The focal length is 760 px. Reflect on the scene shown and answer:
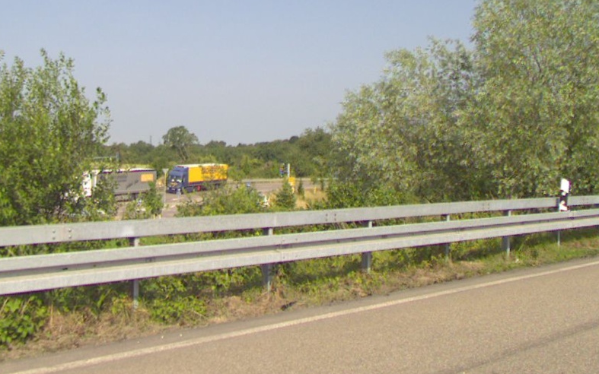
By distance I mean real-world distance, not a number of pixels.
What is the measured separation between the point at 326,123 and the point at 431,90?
13.8ft

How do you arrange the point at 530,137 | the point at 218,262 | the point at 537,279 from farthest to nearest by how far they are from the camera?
the point at 530,137 → the point at 537,279 → the point at 218,262

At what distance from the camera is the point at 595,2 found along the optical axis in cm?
2276

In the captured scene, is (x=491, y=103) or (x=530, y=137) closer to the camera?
(x=491, y=103)

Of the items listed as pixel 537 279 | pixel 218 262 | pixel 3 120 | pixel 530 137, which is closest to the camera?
pixel 218 262

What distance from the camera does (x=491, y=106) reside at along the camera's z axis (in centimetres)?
1942

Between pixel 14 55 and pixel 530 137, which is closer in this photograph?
pixel 14 55

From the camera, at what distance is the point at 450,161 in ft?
75.8

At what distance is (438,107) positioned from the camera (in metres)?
21.9

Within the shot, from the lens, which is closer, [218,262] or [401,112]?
[218,262]

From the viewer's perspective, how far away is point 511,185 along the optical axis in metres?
19.4

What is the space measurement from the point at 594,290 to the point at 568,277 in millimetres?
1068

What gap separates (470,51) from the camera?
990 inches

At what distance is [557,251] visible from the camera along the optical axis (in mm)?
14580

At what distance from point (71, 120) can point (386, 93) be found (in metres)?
14.8

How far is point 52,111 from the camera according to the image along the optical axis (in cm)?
1064

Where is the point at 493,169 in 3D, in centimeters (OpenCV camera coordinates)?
(497, -47, 2095)

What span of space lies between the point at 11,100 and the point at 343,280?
527 cm

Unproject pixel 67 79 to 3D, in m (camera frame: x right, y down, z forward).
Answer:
(-3.37, -1.51, 10.56)

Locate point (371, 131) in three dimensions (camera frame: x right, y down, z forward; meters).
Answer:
(2.11, -1.62, 23.70)

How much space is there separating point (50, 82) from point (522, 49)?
1413 centimetres

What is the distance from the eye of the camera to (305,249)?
907 centimetres

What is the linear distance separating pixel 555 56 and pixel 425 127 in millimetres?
4635
